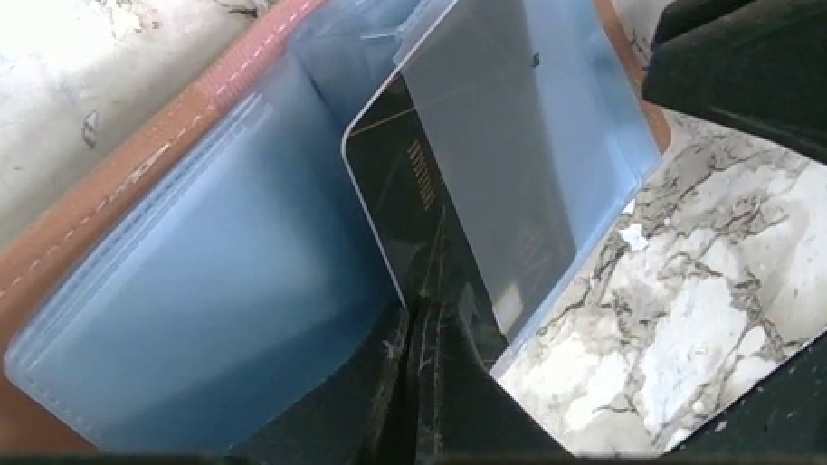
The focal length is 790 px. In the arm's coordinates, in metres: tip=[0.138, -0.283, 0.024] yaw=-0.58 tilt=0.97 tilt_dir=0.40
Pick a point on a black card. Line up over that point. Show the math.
Black card: at (449, 160)
Going straight down, the gripper lands at: (362, 300)
Error right in the image ~ 0.002 m
Error up in the image ~ 0.030 m
Image right, in the arm's axes = (cos(yaw), sin(yaw)) = (cos(-0.58), sin(-0.58)) = (0.836, -0.548)
Image up, in the arm's axes = (-sin(yaw), cos(yaw)) = (0.548, 0.836)
Move = error right * image right + error up * image up = 0.002 * (0.836, -0.548) + 0.030 * (0.548, 0.836) = (0.018, 0.024) m
Goal = tip + move = (0.138, -0.283) + (0.018, 0.024) = (0.156, -0.259) m
Distance to move = sqrt(0.018**2 + 0.024**2) = 0.030 m
Lined up to begin with (within 0.02 m)? 0.030 >= 0.02, so no
